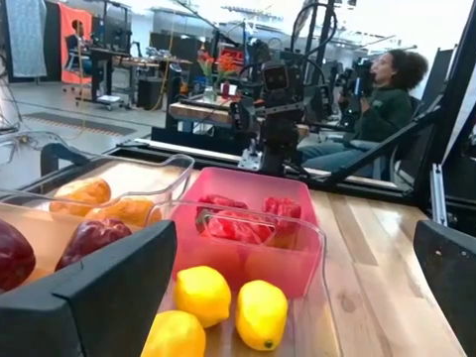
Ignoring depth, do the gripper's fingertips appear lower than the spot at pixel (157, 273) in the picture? No.
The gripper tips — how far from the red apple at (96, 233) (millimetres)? 244 mm.
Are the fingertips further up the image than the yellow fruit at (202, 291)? Yes.
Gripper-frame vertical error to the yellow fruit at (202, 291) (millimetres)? Down by 139 mm.
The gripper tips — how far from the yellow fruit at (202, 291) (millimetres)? 213 mm.
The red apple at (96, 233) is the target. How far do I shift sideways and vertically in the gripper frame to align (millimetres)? Left by 166 mm and down by 87 mm.
